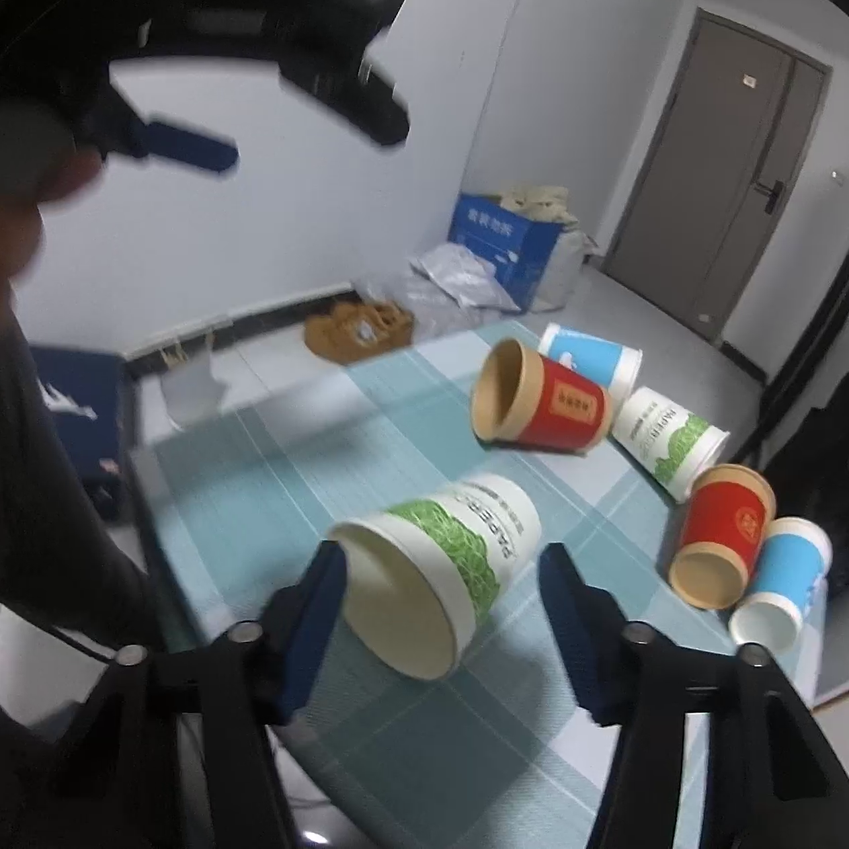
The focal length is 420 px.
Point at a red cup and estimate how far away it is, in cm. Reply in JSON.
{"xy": [534, 401], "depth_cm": 24.1}
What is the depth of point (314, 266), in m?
0.989
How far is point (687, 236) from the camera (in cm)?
181.7
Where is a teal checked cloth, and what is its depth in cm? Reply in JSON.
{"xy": [489, 756], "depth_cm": 13.6}
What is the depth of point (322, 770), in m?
0.117
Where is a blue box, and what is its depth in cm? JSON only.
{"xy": [515, 243], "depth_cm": 113.2}
